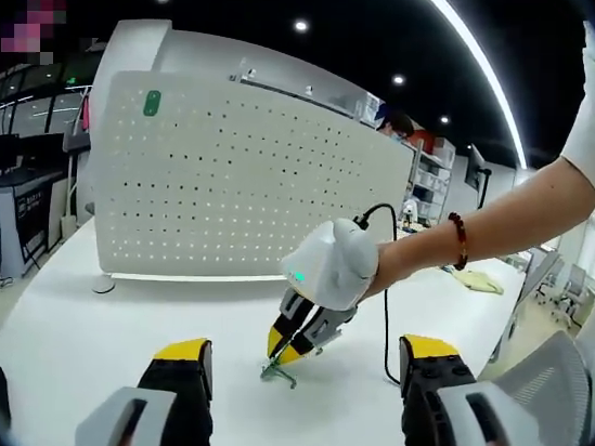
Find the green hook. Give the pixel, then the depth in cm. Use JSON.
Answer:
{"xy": [277, 372], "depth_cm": 24.3}

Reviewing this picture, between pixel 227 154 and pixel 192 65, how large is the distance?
2.69m

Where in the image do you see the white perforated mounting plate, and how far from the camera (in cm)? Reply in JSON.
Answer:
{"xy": [242, 185], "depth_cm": 39.5}

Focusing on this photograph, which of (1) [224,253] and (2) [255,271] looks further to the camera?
(2) [255,271]

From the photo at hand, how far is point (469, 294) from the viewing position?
0.57m

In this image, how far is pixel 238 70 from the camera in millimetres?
1801

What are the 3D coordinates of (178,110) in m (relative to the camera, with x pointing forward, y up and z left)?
(0.303, 0.184, 0.193)

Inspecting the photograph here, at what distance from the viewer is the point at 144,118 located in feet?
0.92

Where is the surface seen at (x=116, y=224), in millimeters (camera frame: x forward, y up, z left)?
(306, 2, 314)

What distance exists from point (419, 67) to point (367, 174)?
3203mm

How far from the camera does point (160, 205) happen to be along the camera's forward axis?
0.34 metres

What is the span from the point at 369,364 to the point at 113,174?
0.50m

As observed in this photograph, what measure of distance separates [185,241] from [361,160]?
404 millimetres

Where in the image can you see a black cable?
(386,332)

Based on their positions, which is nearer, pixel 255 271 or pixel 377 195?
pixel 255 271

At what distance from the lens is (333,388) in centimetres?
23.0

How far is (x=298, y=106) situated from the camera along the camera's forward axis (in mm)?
391

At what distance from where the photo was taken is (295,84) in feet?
8.85

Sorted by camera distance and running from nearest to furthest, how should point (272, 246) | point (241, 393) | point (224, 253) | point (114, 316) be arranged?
point (241, 393) < point (114, 316) < point (224, 253) < point (272, 246)

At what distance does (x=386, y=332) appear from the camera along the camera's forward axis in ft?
1.10
